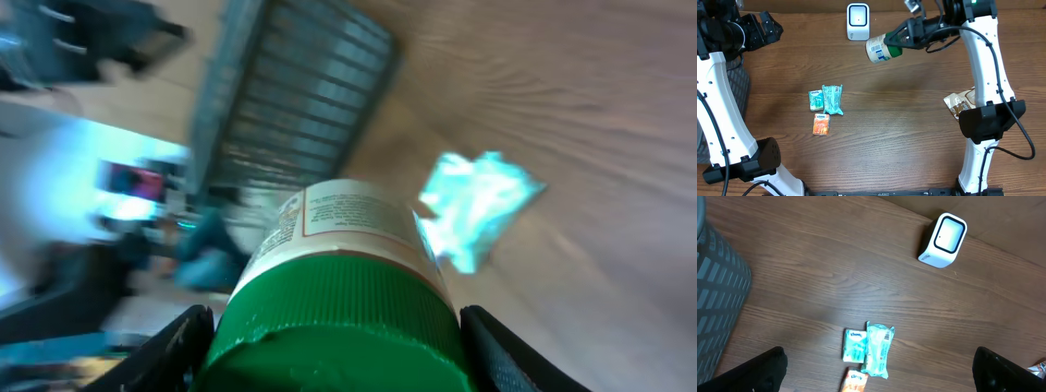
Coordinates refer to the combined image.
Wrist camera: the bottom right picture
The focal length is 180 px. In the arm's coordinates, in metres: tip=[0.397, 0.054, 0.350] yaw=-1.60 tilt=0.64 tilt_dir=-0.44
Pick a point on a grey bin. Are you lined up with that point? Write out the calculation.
Grey bin: pixel (719, 305)
Going straight down, the gripper lands at: (830, 324)
Gap right in the picture ≈ -0.179 m
Gap up in the picture ≈ 0.036 m
Picture right, in the arm's axes = (cos(yaw), sin(yaw)) = (cos(-1.60), sin(-1.60)) = (-0.029, -1.000)
Picture up, in the arm's axes = (-sin(yaw), cos(yaw)) = (1.000, -0.029)
Move = gap right * picture right + gap up * picture up = -0.179 * (-0.029, -1.000) + 0.036 * (1.000, -0.029) = (0.041, 0.178) m
New position = tip + move = (0.397, 0.054) + (0.041, 0.178) = (0.438, 0.232) m
Length of the move = sqrt(0.041^2 + 0.178^2) = 0.183 m
Lined up (within 0.02 m)? 0.183 >= 0.02, so no
